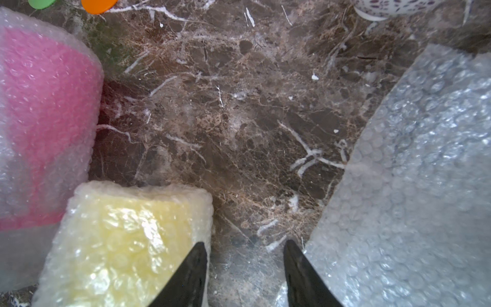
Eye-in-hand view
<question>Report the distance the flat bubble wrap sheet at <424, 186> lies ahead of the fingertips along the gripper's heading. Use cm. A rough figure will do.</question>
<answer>Roughly 6 cm.</answer>
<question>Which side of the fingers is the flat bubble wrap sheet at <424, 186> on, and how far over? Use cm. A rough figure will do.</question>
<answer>Roughly 15 cm right for the flat bubble wrap sheet at <424, 186>.</answer>
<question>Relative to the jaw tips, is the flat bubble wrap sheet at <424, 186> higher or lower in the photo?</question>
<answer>In the photo, the flat bubble wrap sheet at <424, 186> appears higher than the jaw tips.</answer>
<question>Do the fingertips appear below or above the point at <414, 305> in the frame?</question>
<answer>The fingertips appear above the point at <414, 305> in the frame.</answer>
